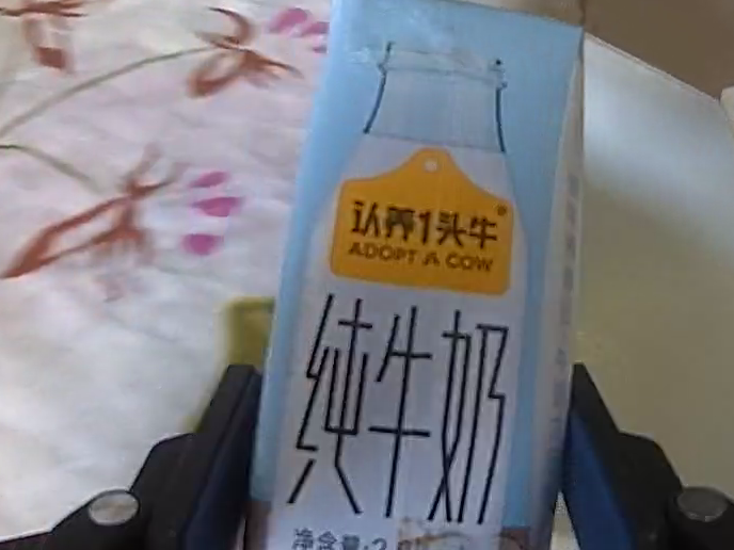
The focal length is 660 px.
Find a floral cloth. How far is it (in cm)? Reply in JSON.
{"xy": [56, 48], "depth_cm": 18.1}
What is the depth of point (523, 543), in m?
0.089
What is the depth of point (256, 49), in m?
0.194
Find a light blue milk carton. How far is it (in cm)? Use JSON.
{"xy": [417, 361], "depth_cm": 9.4}
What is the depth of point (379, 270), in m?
0.098
